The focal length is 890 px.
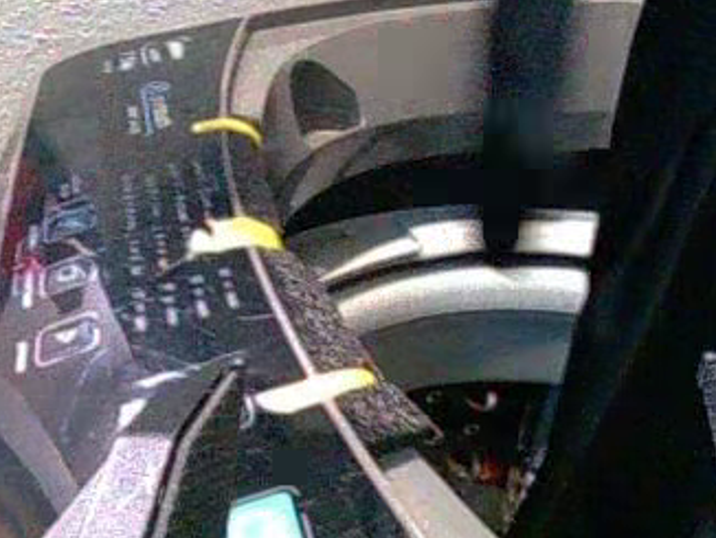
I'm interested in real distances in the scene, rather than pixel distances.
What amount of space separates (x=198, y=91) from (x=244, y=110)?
22 millimetres

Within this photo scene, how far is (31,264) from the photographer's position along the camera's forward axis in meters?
0.293

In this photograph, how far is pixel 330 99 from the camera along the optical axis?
0.455 meters

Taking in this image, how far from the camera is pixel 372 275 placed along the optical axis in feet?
1.612

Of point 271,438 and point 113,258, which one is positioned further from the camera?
point 113,258

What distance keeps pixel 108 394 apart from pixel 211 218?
0.289ft

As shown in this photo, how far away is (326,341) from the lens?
24.2 cm

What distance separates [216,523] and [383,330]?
39.7cm

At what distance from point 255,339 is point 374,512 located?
2.82 inches

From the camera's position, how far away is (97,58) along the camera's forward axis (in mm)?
435

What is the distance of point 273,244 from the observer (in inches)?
11.39

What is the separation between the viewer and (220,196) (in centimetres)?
31.2

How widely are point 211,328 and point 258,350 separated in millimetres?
19

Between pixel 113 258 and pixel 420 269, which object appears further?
pixel 420 269

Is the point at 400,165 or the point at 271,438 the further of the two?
the point at 400,165

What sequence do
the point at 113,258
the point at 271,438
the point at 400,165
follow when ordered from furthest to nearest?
1. the point at 400,165
2. the point at 113,258
3. the point at 271,438

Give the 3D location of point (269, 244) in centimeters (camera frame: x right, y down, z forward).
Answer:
(-2.9, -0.8, 28.7)

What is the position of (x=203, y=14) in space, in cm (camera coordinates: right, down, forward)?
(-10.2, -16.8, 58.4)

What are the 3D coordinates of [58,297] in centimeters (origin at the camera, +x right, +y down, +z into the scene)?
(-9.1, 0.9, 27.2)

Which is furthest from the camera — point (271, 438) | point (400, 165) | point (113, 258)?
point (400, 165)

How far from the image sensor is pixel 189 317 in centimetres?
25.0

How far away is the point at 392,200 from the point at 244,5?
186 mm

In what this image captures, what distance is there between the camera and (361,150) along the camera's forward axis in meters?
0.466
